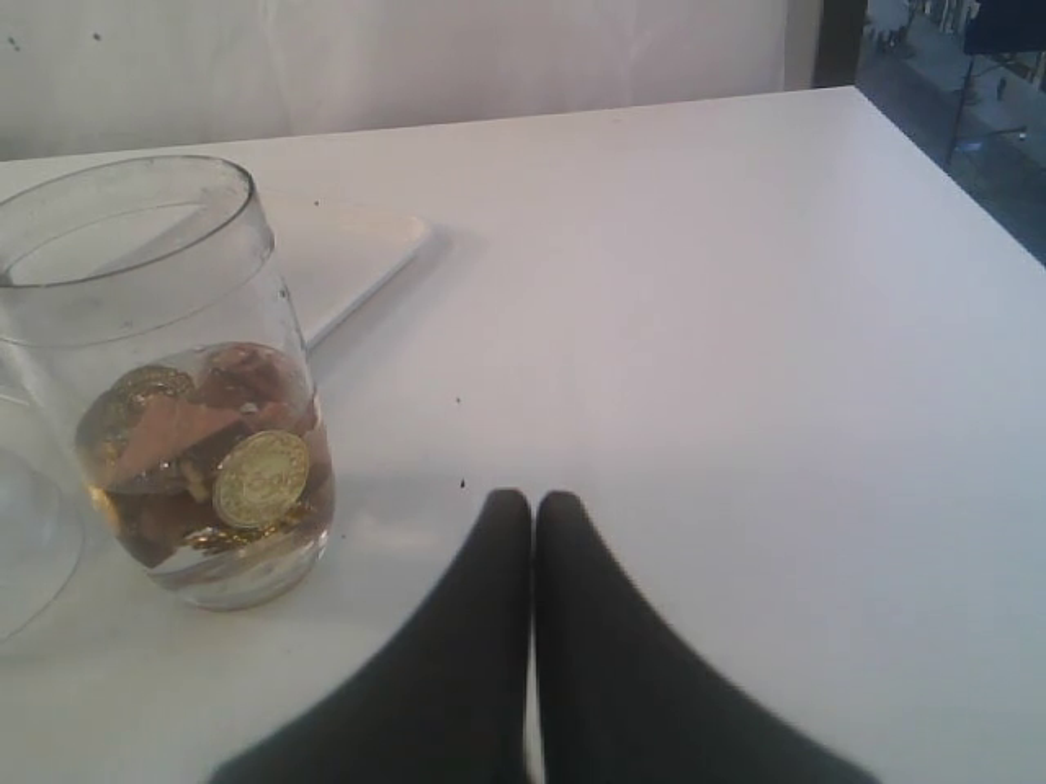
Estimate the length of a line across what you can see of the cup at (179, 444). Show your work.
True size ≈ 15.9 cm
Opposite edges: (100, 167), (227, 608)
Size in the image = sqrt((227 - 100)^2 + (608 - 167)^2) = 459 px
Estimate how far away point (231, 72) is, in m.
0.700
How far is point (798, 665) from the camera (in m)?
0.266
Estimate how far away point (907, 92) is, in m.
2.583
